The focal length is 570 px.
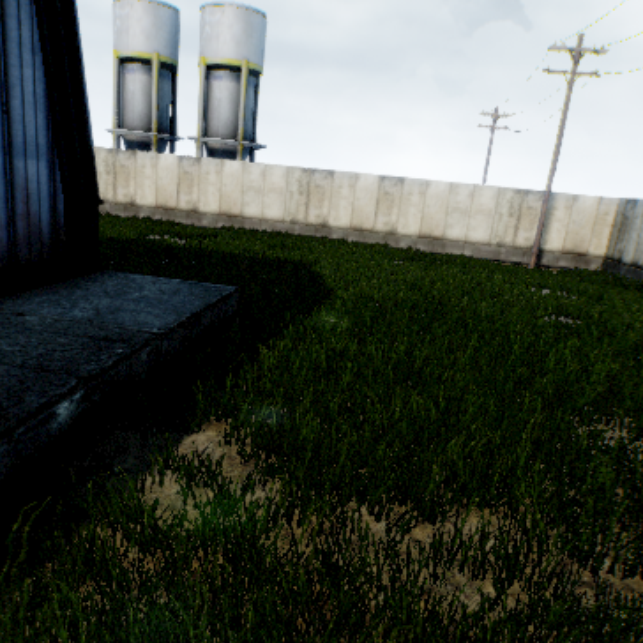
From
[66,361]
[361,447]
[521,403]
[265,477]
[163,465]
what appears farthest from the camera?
[521,403]

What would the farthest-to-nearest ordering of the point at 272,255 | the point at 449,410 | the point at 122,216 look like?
the point at 122,216, the point at 272,255, the point at 449,410

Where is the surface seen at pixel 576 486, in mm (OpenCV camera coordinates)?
(2638, 1722, 5852)

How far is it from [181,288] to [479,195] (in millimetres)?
22108

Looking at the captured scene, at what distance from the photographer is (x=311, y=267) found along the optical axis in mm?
18397

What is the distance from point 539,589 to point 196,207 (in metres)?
29.9

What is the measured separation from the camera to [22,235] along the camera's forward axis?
1018 cm

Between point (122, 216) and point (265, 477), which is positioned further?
point (122, 216)

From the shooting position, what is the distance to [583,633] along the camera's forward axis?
3744 mm

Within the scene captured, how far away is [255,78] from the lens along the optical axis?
37.5 metres

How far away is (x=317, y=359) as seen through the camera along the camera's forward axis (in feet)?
29.9

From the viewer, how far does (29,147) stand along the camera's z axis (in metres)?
10.2

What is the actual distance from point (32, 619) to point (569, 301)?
679 inches

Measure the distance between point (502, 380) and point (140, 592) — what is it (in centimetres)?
657

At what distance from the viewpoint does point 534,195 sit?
29.6 metres

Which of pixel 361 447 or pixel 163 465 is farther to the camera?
pixel 361 447

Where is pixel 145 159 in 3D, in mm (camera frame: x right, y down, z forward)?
(-9766, -8862, 31578)

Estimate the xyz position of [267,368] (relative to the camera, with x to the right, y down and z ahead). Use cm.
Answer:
(-85, 73, 870)

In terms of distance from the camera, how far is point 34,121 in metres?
10.2

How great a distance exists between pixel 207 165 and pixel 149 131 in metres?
9.08

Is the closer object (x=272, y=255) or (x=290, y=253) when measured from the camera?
(x=272, y=255)

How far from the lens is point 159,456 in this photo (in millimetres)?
5684

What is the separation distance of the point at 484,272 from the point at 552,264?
10349mm
